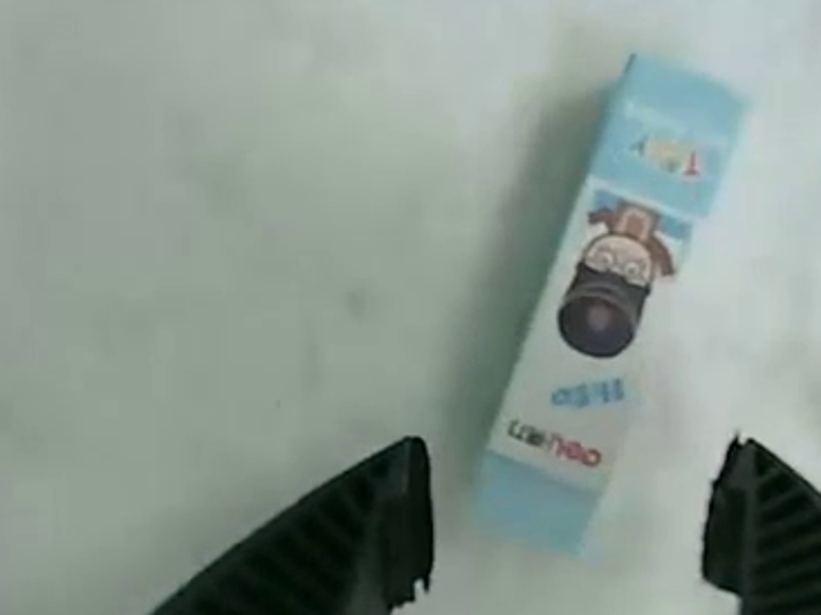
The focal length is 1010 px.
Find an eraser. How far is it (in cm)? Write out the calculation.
Pixel: (669, 124)
Endpoints: (524, 538), (688, 73)
Apparent span = √((688 - 524)² + (538 - 73)²) = 493 px
Physical span ≈ 5.9 cm
Depth = focal length × physical span / apparent span = 1010 × 5.9 / 493 = 12.1 cm
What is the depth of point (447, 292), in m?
0.150
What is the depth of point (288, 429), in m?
0.151
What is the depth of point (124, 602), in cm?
15.1
